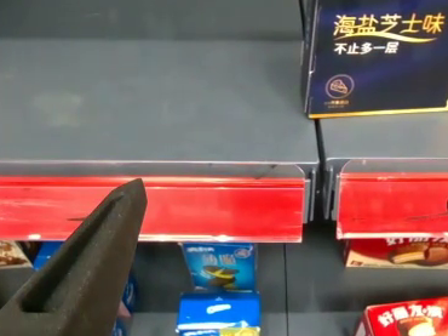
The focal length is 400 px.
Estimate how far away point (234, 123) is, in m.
0.250
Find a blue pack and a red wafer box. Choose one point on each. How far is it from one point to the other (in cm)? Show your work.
Blue pack: at (218, 320), depth ≈ 46.0 cm
Red wafer box: at (425, 335), depth ≈ 46.3 cm
Difference across the image ≈ 24.3 cm
Depth difference = 46.3 - 46.0 = 0.3 cm
Total distance = √(difference across the image² + depth difference²) = √(24.3² + 0.3²) = 24.3 cm
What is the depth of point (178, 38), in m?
0.317
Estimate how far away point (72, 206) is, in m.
0.231
